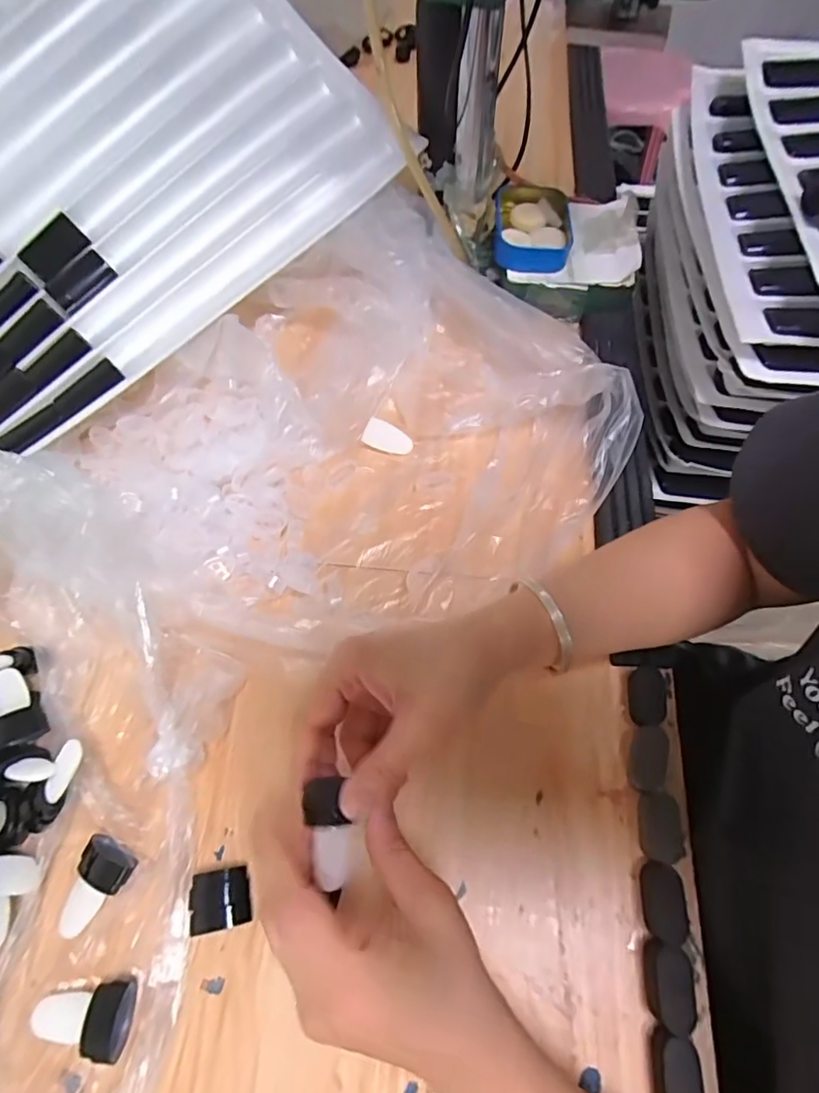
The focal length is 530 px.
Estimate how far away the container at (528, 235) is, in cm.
50.0
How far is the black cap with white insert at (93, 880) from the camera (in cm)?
31.1
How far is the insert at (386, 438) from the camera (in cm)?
45.7
